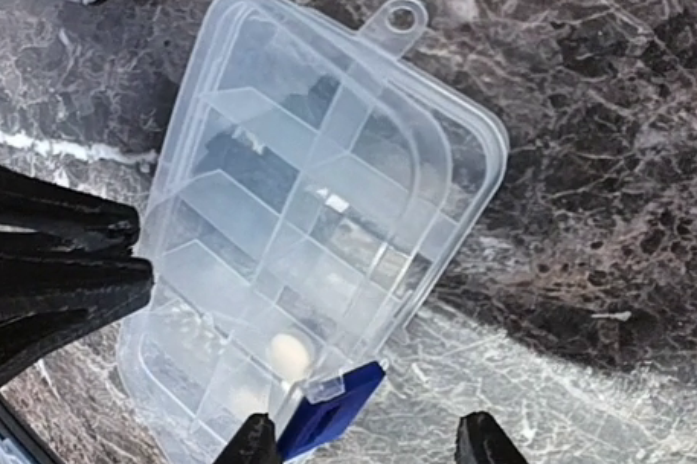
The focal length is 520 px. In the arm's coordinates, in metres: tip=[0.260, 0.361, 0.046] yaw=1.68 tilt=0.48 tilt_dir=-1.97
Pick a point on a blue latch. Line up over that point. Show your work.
Blue latch: pixel (301, 437)
Where the gripper would land: (424, 356)
Gap right in the picture ≈ -0.011 m
Gap up in the picture ≈ 0.001 m
Picture right, in the arm's axes = (cos(yaw), sin(yaw)) = (cos(1.68), sin(1.68)) = (-0.109, 0.994)
Picture up, in the arm's axes = (-sin(yaw), cos(yaw)) = (-0.994, -0.109)
Move = gap right × picture right + gap up × picture up = -0.011 × (-0.109, 0.994) + 0.001 × (-0.994, -0.109) = (0.000, -0.011) m
New position = tip + move = (0.260, 0.361) + (0.000, -0.011) = (0.260, 0.350) m
Distance to move = √(0.000² + (-0.011)²) = 0.011 m
Lined up before the move (within 0.02 m)? 0.011 < 0.02, so yes
